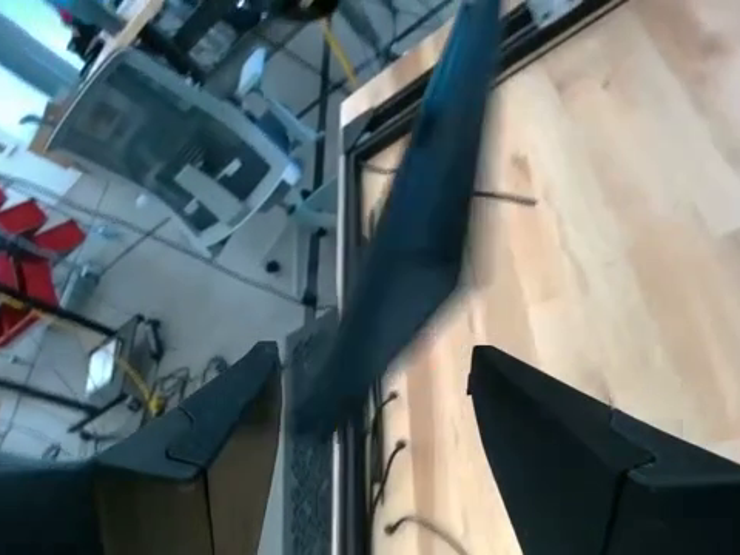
Which is at less depth: the surface at (57, 57) or the surface at (187, 45)? Format: JSON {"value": "surface at (187, 45)"}
Which is at less depth: the surface at (230, 45) or the surface at (532, 446)? Format: JSON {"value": "surface at (532, 446)"}
Which is at less depth: the surface at (100, 236) or the surface at (188, 307)? Format: JSON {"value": "surface at (188, 307)"}
Along the viewing direction, how far away is the surface at (238, 161) (feet)? Round it. Format: JSON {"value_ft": 5}
